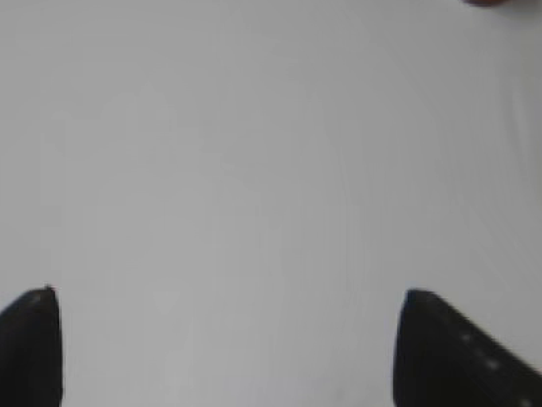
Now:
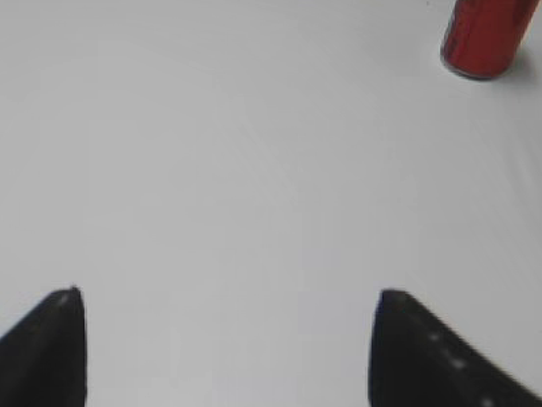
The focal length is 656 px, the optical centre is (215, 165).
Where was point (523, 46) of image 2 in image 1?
out of view
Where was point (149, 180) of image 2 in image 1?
[133, 122]
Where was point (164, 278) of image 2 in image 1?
[149, 230]
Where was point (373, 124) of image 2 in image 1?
[368, 58]
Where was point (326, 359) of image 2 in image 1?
[306, 314]
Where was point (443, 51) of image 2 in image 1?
out of view
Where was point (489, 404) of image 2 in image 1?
on the gripper
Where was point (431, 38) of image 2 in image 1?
out of view
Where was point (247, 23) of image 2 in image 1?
out of view
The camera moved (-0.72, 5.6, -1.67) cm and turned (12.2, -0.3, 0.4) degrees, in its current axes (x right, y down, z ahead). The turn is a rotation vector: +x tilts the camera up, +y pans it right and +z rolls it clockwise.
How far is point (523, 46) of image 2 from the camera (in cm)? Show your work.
Same point in image 1: out of view, so can't triangulate
Depth ≈ 56.8 cm
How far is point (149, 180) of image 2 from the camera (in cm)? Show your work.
Same point in image 1: (133, 122)
Lens distortion: small
Without the rotation = (133, 122) rotated by (-12.2, 0.3, -0.4) degrees = (136, 263)
Disparity in y = 263 - 180 = 83 px
Pixels from centre = 263 - 165 = 98 px
Depth = (focal length * move down - pixels from centre * move ahead) / disparity = (656 * 5.6 - 98 * (-1.67)) / 83 = (3673.6 - (-163.66)) / 83 = 3837.26 / 83 = 46.2 cm
